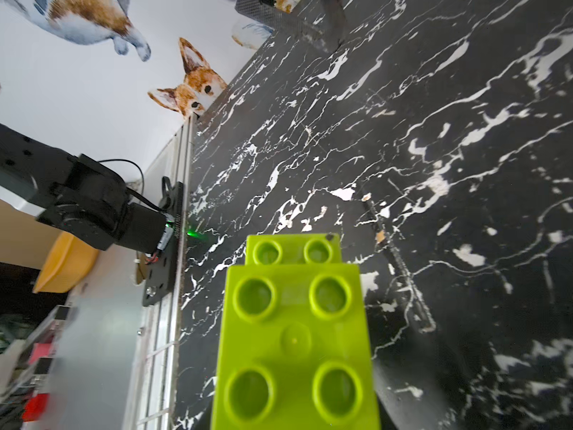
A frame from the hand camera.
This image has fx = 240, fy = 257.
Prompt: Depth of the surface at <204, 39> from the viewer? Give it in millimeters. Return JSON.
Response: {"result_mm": 502}

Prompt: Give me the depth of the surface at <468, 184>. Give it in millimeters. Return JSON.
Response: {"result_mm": 145}

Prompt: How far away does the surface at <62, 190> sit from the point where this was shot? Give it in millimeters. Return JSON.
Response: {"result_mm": 288}

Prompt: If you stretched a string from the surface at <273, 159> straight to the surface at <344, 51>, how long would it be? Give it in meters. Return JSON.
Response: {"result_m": 0.148}

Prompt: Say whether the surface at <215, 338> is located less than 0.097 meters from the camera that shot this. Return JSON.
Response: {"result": false}

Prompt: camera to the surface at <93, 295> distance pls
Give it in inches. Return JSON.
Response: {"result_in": 22.4}

